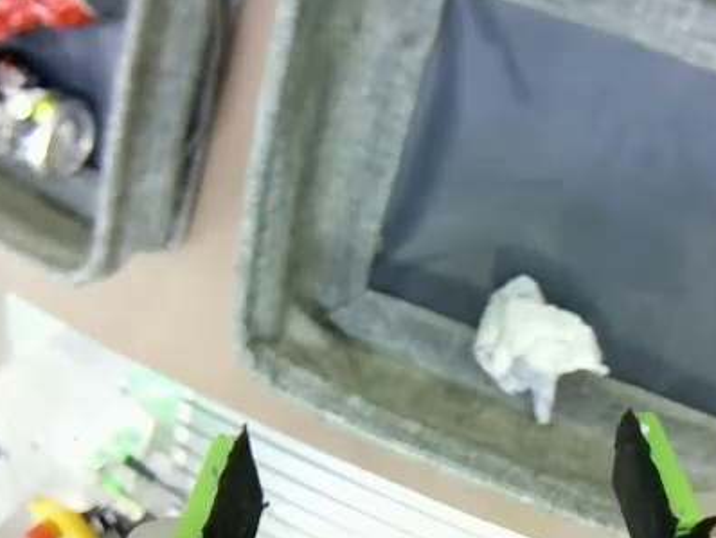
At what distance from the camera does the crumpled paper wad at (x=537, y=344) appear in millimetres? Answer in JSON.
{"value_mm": 285}

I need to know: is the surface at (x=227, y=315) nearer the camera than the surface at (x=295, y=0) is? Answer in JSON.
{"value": false}

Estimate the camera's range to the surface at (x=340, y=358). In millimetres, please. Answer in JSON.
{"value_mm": 328}

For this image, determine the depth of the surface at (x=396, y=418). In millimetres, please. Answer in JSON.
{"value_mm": 291}

